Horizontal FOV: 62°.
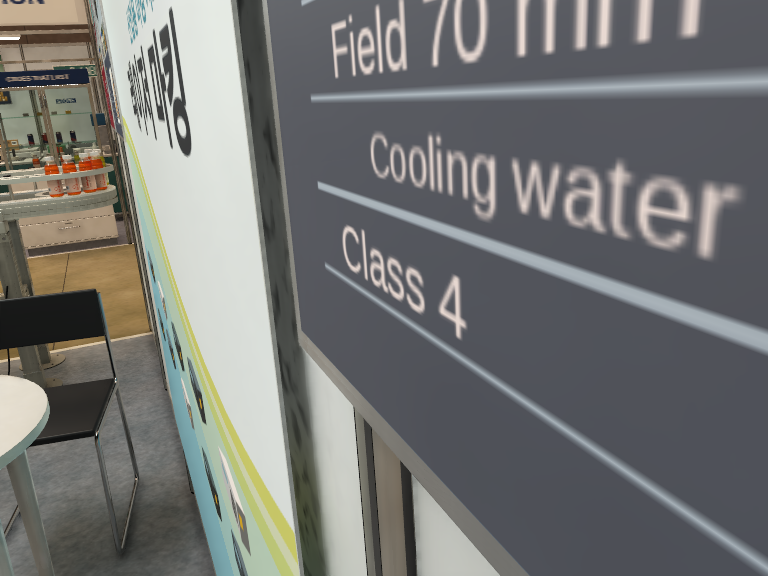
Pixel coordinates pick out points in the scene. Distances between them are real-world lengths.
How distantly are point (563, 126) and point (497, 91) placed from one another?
0.022m

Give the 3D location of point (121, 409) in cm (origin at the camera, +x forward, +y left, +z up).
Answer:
(242.5, 99.6, -46.1)

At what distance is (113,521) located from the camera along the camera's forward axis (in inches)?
81.93

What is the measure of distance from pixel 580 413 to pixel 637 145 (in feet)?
0.170

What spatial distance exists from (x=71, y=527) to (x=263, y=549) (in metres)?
2.020

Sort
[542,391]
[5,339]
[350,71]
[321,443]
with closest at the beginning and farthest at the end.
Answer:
[542,391] < [350,71] < [321,443] < [5,339]

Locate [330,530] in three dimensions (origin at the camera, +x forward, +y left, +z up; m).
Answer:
(0.451, 0.038, -0.171)

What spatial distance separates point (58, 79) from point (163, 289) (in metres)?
5.781

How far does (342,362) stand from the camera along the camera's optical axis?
10.26 inches

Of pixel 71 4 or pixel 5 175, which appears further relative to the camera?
pixel 71 4

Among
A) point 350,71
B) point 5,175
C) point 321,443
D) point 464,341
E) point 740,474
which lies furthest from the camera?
point 5,175

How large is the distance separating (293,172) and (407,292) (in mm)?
115

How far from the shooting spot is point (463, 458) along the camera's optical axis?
0.566ft

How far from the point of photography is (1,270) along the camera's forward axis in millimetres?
3200

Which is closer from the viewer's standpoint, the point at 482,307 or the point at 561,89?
the point at 561,89

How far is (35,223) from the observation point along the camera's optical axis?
256.29 inches

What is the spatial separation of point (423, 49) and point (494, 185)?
42 millimetres

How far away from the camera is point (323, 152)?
23.7cm

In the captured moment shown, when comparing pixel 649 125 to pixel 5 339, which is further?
pixel 5 339

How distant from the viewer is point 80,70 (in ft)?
20.771

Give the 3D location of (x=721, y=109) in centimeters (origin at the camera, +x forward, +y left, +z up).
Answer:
(8.3, -4.4, 2.3)

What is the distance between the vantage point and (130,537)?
2222 millimetres

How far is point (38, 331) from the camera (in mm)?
2255
